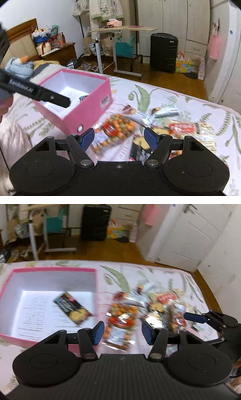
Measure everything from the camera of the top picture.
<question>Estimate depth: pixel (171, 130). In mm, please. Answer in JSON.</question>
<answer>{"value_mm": 281}</answer>
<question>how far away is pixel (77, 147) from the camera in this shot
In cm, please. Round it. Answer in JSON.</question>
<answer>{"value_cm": 7}</answer>
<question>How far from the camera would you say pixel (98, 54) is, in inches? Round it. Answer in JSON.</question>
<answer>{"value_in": 41}</answer>
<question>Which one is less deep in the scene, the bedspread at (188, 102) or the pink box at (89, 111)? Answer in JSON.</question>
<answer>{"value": "pink box"}</answer>
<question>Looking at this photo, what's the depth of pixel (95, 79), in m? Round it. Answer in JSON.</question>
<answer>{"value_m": 0.40}</answer>
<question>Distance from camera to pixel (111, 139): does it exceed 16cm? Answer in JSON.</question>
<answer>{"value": true}</answer>
